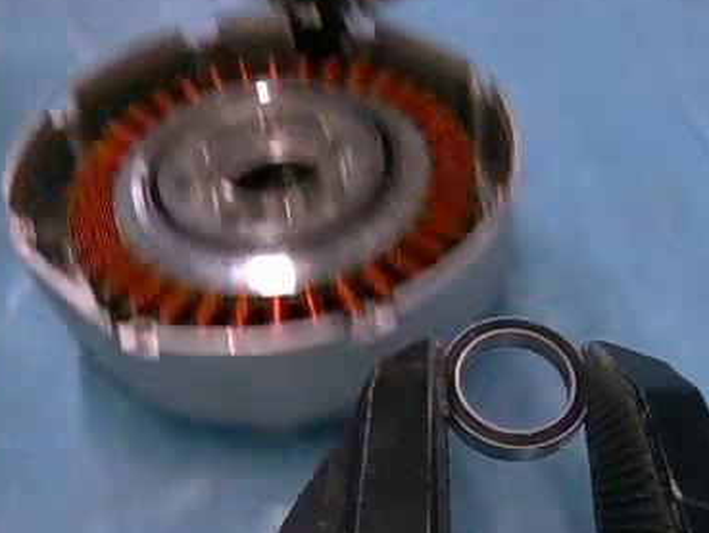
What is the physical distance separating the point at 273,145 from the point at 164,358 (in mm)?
48

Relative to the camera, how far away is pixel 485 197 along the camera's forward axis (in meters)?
0.14

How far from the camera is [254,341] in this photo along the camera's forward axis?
0.12 m

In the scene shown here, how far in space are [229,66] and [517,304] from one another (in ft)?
0.26

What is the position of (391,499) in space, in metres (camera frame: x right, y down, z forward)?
(0.003, 0.021, 0.066)

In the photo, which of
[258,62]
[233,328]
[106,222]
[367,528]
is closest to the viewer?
[367,528]

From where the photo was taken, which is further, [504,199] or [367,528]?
[504,199]

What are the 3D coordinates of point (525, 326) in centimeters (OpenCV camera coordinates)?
(2.3, 0.8, 10.1)

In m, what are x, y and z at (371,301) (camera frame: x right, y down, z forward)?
(0.003, 0.006, 0.123)

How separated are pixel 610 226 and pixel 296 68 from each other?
77mm

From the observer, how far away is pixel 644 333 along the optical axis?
14.7cm

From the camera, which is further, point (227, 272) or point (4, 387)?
point (4, 387)

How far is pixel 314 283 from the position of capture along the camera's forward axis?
0.13 m

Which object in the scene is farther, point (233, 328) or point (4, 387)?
point (4, 387)

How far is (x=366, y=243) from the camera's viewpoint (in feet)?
0.43

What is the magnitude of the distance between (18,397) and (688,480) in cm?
12.9

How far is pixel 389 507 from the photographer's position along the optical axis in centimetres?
6.6

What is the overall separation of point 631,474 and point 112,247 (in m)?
0.10

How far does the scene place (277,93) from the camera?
0.15m

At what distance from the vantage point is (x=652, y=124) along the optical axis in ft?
0.62

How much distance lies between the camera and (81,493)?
138mm

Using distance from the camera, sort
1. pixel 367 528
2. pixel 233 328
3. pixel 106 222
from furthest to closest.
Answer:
1. pixel 106 222
2. pixel 233 328
3. pixel 367 528

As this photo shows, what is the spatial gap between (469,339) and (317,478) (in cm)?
3.6
